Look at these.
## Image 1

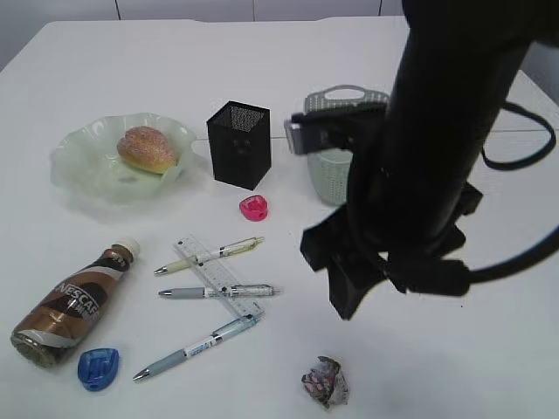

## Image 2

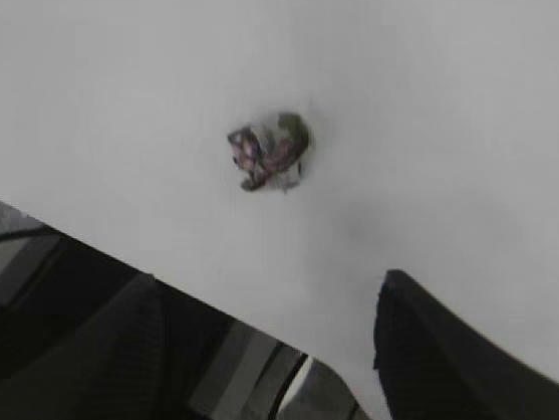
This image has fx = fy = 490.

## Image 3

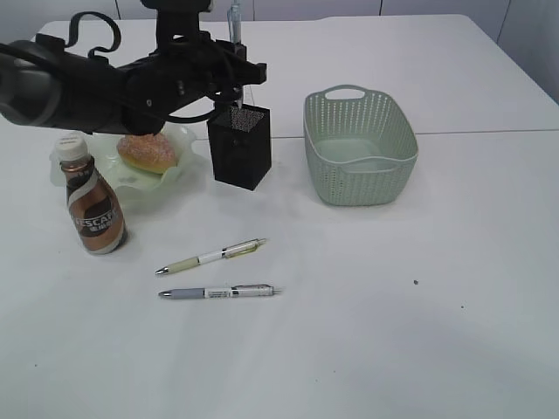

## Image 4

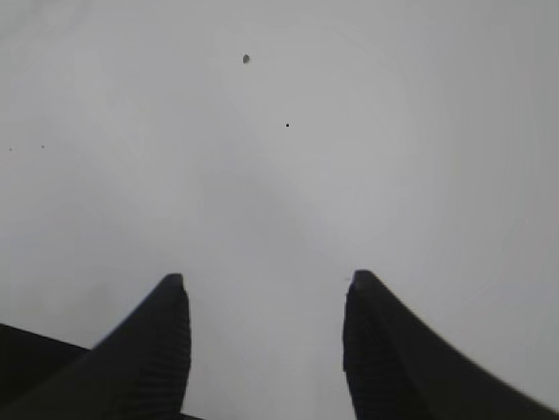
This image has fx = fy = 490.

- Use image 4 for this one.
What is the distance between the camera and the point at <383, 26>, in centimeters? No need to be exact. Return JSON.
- {"value_cm": 37}
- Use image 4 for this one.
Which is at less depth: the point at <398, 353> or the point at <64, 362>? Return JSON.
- {"value": "point at <398, 353>"}
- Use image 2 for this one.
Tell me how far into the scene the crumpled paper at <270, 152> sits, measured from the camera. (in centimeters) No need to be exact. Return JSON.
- {"value_cm": 26}
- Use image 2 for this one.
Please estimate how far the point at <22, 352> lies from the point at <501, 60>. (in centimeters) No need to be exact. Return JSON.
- {"value_cm": 51}
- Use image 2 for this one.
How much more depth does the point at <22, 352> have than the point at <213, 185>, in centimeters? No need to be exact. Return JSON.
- {"value_cm": 22}
